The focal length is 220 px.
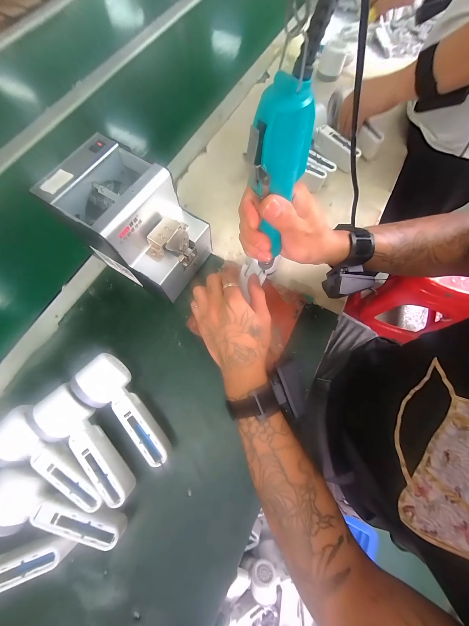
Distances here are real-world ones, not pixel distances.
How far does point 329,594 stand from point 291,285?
0.36 m

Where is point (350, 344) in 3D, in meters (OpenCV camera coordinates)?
(0.262, 0.071, 0.501)

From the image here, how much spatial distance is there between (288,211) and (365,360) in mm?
375

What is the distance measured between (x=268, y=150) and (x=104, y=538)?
0.42 meters

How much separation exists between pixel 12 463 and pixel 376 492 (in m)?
0.49

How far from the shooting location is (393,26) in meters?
0.61

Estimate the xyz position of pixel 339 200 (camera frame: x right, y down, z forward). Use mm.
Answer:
(214, -229, 452)

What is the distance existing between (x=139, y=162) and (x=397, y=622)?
0.53 metres

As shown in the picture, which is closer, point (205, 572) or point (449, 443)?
point (449, 443)

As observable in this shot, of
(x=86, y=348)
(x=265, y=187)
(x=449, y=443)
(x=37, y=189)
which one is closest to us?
(x=265, y=187)

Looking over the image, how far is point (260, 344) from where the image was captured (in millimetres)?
275

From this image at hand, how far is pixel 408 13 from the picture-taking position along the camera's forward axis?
1.972 ft

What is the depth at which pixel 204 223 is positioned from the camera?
13.36 inches

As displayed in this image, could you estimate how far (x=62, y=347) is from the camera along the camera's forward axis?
1.098 ft

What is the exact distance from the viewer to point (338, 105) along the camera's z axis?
0.50 metres

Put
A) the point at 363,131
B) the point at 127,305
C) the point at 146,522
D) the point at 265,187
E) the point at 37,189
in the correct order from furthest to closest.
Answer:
the point at 363,131 > the point at 127,305 > the point at 146,522 > the point at 37,189 > the point at 265,187

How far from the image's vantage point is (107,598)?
0.863ft

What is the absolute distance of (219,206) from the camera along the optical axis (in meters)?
0.45

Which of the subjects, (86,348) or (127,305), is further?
(127,305)

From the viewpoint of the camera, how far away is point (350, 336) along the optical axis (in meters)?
0.51

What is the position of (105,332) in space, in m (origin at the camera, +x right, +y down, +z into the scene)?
(-0.212, 0.031, 0.365)

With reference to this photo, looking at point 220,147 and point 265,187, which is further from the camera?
point 220,147

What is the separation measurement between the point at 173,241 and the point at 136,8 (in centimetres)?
150.5
